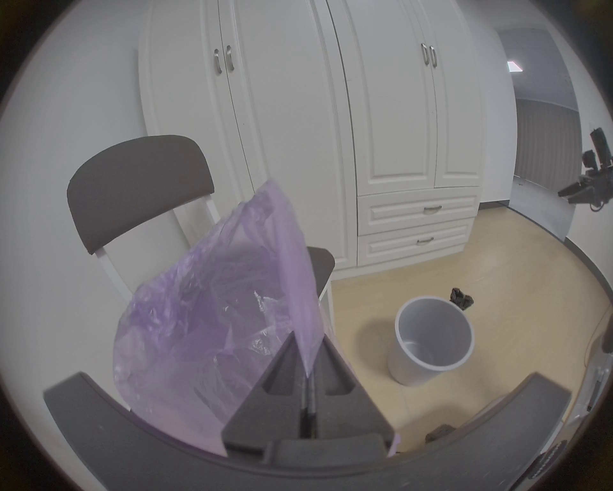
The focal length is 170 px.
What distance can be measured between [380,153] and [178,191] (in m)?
0.69

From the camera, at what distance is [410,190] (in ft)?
2.07

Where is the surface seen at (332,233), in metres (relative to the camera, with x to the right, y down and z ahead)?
(0.116, -0.060, 0.725)

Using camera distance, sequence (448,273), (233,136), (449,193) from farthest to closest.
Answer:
(448,273), (449,193), (233,136)

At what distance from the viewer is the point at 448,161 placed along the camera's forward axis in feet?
1.84

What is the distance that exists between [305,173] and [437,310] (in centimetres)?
65.2

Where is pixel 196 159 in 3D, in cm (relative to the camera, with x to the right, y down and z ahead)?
(-31.8, -25.3, 39.0)

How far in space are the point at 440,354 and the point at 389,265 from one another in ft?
1.75

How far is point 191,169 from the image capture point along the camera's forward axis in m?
0.38

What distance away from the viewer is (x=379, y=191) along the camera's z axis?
0.63 m

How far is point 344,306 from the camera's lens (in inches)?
28.97

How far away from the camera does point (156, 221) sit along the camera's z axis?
68.5 centimetres

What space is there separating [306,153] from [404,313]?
2.029 feet

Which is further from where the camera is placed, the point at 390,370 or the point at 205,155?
the point at 205,155

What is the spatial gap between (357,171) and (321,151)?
6.20 inches

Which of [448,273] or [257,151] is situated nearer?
[257,151]

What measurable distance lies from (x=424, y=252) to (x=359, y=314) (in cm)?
53.1

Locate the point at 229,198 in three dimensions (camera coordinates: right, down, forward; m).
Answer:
(-0.309, -0.191, 0.613)

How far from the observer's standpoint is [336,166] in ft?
1.90

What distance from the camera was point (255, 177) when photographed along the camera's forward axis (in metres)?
0.58

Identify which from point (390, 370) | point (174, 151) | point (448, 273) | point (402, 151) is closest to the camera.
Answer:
point (174, 151)

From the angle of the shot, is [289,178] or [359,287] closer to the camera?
[289,178]

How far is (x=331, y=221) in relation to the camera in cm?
69.4
